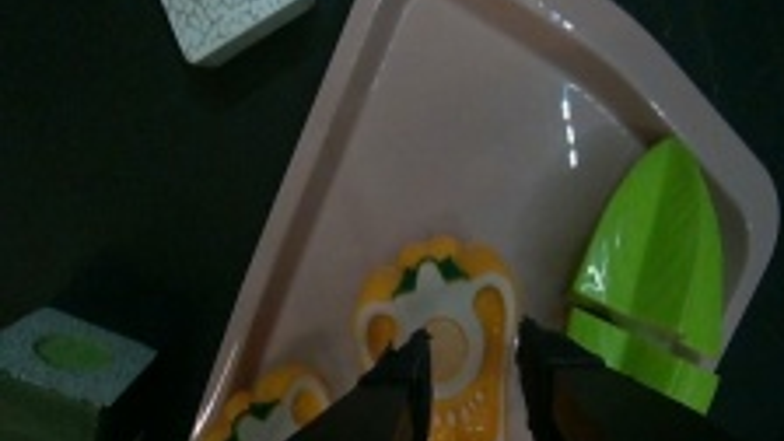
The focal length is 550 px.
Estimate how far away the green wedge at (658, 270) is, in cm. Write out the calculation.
Real span ~ 4.2 cm
Edges: (581, 260), (723, 279)
Span in pixels = sqrt((723 - 581)**2 + (279 - 260)**2) = 143 px
Distance from the camera = focal length * real span / span in pixels = 550 * 4.2 / 143 = 16.2 cm
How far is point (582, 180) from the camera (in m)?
0.188
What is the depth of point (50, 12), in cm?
16.7
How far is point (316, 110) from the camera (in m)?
0.170
